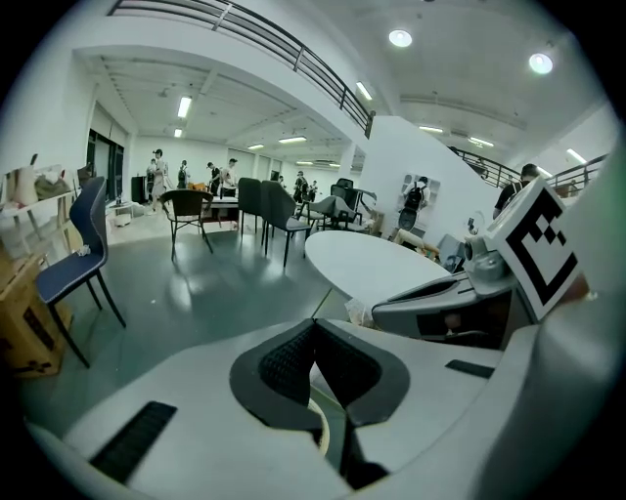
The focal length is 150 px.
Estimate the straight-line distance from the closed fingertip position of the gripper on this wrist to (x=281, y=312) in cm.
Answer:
99.4

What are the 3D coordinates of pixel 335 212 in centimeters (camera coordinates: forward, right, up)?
(214.3, 34.1, 50.8)

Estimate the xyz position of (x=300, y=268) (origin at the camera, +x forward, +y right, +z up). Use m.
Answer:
(1.621, -0.133, -0.237)

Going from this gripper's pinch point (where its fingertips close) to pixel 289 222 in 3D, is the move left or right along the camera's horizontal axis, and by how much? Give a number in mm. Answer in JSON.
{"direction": "left", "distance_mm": 266}

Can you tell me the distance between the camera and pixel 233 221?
7.715 ft

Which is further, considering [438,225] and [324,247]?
[438,225]

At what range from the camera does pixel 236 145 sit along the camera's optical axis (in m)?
4.80

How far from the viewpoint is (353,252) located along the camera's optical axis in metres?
0.41

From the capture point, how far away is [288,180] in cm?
565.6

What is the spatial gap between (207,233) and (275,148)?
180.22 inches

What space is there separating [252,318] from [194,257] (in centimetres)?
103.8

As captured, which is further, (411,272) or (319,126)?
(319,126)

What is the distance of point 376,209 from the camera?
4275 mm

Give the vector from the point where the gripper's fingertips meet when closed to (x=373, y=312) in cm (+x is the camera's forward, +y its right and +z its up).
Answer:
(3.7, 5.7, -1.8)

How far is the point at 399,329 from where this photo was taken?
0.398 feet

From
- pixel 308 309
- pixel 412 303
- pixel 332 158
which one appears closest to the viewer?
pixel 412 303

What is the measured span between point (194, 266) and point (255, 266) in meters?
0.62

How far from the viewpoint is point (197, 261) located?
1287 millimetres

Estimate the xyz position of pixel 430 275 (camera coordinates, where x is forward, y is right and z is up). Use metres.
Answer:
(0.364, 0.346, -0.086)

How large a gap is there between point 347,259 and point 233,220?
251.2 centimetres

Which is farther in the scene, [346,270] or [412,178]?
[412,178]

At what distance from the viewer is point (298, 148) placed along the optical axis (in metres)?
4.90

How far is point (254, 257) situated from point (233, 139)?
5.52 m

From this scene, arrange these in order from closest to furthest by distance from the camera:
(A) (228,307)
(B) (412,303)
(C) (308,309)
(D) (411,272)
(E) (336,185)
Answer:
(B) (412,303), (D) (411,272), (A) (228,307), (C) (308,309), (E) (336,185)

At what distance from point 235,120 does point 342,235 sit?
17.056 ft

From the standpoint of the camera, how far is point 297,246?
2192mm

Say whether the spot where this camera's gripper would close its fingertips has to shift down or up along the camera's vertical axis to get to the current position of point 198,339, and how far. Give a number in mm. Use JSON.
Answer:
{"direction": "down", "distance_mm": 469}
